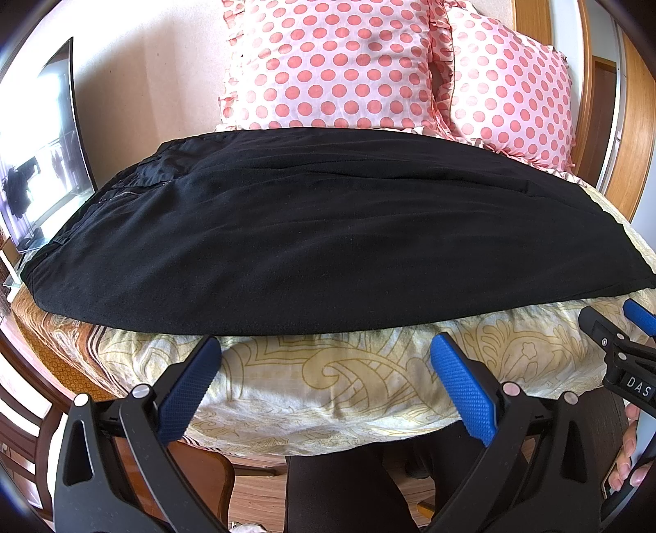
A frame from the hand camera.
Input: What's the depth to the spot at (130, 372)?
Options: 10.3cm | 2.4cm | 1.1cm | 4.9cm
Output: 10.3cm
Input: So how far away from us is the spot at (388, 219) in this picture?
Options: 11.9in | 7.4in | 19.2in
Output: 7.4in
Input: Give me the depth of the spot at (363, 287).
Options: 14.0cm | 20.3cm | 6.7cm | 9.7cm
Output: 14.0cm
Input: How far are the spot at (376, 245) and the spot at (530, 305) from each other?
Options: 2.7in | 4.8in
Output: 4.8in
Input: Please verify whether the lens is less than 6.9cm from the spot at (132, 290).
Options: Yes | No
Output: No
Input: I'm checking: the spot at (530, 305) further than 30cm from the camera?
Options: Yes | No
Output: No
